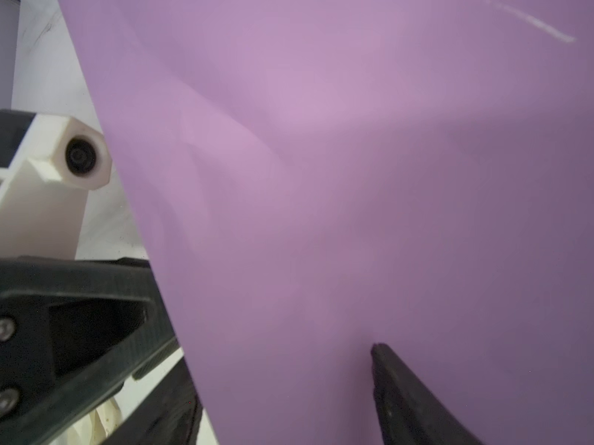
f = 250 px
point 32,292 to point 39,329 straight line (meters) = 0.015
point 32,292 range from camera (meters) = 0.079
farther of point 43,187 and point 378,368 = point 43,187
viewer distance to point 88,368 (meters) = 0.081
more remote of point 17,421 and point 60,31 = point 60,31
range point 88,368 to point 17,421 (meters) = 0.021
